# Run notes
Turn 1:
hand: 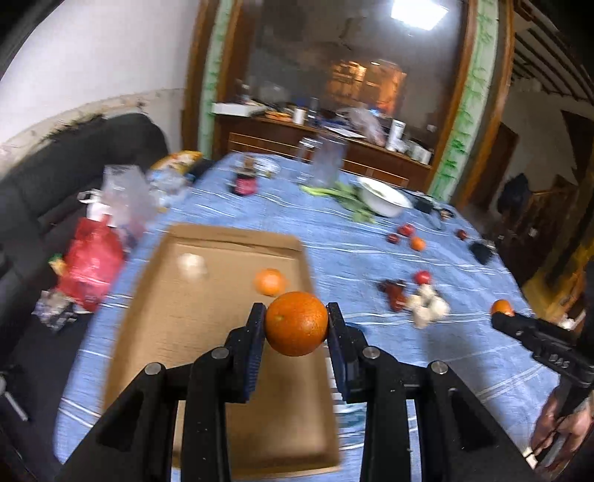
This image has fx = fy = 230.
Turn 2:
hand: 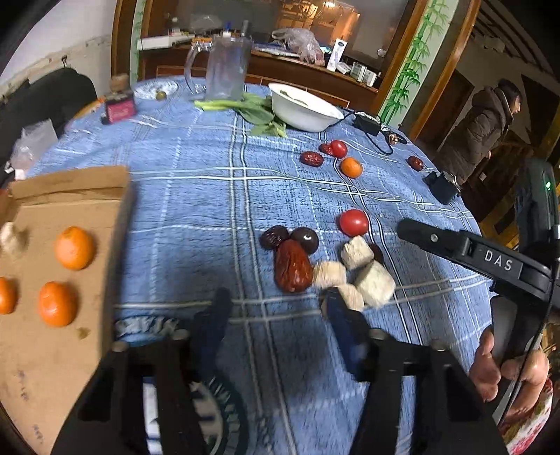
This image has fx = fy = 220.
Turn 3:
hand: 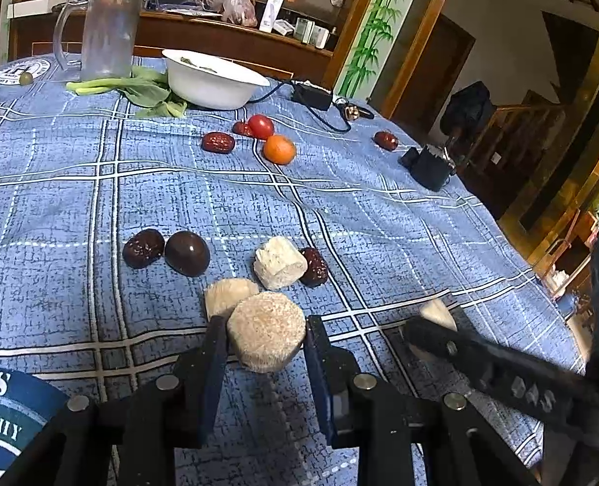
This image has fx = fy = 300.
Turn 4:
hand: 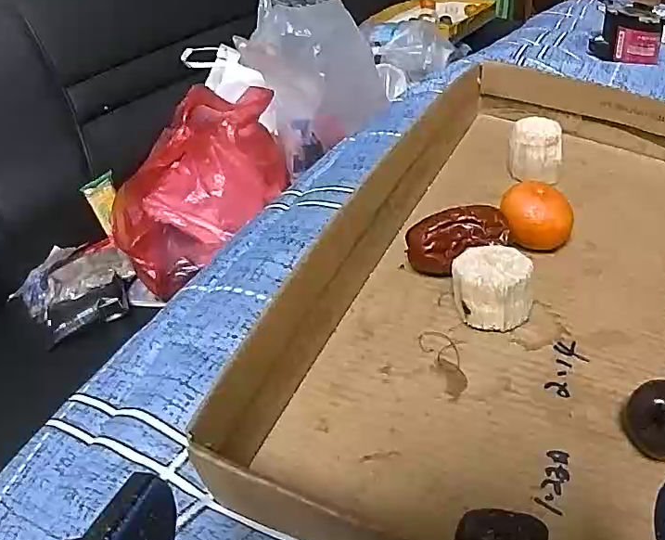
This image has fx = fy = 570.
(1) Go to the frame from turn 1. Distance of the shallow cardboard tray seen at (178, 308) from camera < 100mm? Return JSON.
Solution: {"answer": false}
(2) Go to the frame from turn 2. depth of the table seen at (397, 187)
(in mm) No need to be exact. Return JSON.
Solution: {"answer_mm": 332}
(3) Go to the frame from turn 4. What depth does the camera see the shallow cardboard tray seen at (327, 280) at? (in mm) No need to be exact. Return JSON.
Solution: {"answer_mm": 216}
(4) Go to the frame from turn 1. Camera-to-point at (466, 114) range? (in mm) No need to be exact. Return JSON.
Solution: {"answer_mm": 827}
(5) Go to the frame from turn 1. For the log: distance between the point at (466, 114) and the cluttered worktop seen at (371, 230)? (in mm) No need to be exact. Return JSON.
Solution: {"answer_mm": 1108}
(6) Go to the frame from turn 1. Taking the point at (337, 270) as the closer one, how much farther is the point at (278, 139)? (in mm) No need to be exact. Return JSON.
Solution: {"answer_mm": 715}
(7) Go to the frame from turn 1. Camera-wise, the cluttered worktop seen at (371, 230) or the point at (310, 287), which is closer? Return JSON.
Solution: {"answer": "point at (310, 287)"}
